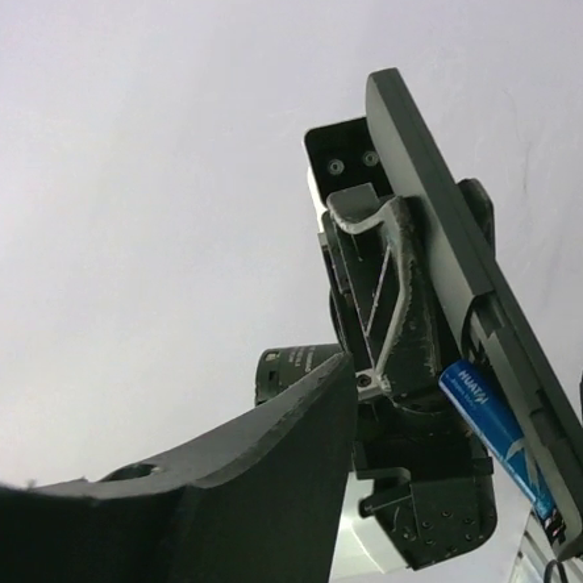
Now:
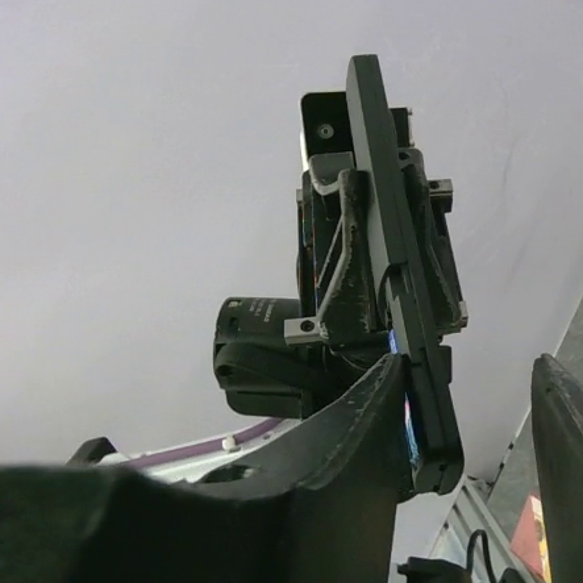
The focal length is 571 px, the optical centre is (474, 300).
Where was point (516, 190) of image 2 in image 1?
[538, 196]
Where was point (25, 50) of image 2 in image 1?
[38, 143]
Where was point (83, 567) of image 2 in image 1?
on the gripper
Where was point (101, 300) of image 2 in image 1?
[143, 374]
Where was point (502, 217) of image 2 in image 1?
[528, 227]
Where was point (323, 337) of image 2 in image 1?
moved
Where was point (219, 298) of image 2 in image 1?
[258, 353]
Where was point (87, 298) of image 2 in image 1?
[129, 374]
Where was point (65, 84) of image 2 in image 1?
[79, 169]
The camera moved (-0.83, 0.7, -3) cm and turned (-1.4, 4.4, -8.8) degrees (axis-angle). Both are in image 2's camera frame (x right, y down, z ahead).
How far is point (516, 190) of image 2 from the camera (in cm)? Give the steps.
In image 1: (538, 196)
Lens distortion: small
Without the rotation = (538, 196) rotated by (1.4, -4.4, 8.8) degrees = (510, 190)
Shift in x = 510 − 516 = -6 px, too small to triangulate
Depth by eye ≈ 79.0 cm
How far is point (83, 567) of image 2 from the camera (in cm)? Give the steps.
In image 1: it moves with the camera, so can't triangulate
Depth by eye ≈ 3.1 cm
